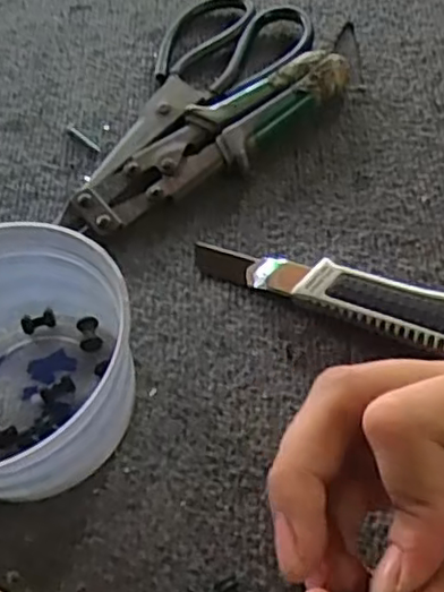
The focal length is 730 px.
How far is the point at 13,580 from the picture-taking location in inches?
12.68

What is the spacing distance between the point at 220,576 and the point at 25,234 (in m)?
0.174

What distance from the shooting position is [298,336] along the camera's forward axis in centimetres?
37.0

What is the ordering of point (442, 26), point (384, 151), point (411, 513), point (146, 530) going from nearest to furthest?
point (411, 513) < point (146, 530) < point (384, 151) < point (442, 26)

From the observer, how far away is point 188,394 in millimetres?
360

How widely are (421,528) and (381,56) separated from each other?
383 mm

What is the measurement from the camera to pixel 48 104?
48.4 centimetres

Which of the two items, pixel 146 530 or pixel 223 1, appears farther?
pixel 223 1

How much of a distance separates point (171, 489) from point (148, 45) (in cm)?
31.6

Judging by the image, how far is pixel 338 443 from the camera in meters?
0.181

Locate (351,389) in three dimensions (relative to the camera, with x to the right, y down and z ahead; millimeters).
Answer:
(33, 24, 187)

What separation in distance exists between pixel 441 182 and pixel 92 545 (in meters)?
0.265

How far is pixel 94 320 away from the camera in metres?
0.377

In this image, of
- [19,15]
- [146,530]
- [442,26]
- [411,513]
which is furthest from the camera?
[19,15]

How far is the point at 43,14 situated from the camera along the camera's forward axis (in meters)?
0.539

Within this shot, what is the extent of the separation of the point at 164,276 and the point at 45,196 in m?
0.099

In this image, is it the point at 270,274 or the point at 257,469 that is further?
the point at 270,274

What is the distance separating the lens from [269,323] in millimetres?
376

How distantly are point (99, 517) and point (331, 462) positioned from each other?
0.600ft

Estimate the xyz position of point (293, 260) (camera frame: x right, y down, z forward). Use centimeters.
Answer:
(3.9, -1.9, 39.1)

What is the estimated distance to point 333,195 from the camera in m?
0.416

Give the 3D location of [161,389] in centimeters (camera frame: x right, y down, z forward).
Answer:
(-3.0, 4.6, 36.4)
